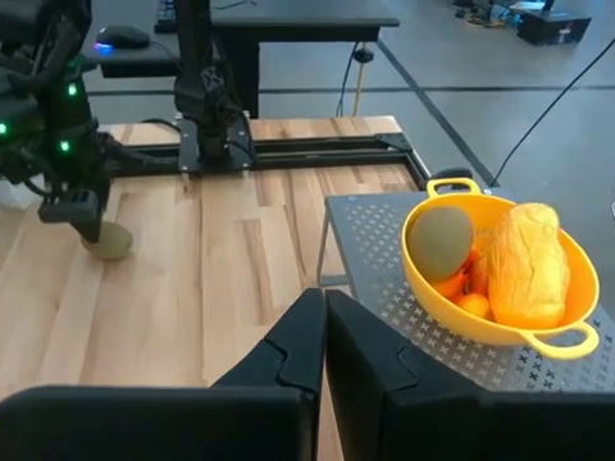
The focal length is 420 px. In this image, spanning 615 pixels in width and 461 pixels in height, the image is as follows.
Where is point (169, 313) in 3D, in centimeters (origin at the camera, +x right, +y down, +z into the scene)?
(-18.0, 10.8, 53.6)

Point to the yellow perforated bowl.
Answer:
(564, 336)

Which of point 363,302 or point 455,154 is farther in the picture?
point 455,154

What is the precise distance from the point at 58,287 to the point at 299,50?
10.940ft

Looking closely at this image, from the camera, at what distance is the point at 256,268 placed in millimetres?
604

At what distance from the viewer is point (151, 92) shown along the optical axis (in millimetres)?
2770

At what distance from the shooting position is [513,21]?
13.860 feet

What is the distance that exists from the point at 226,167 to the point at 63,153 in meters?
0.32

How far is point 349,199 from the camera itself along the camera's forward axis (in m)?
0.49

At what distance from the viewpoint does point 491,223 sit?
400 mm

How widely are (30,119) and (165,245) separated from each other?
269mm

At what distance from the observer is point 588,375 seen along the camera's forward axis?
13.81 inches

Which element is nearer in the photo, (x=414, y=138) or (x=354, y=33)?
(x=354, y=33)

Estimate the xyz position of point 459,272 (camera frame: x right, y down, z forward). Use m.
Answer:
(0.130, 0.036, 0.362)

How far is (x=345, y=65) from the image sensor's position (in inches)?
130.46

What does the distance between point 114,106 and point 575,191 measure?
9.026 feet

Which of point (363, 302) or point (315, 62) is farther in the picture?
point (315, 62)

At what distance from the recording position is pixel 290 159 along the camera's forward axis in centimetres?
78.9
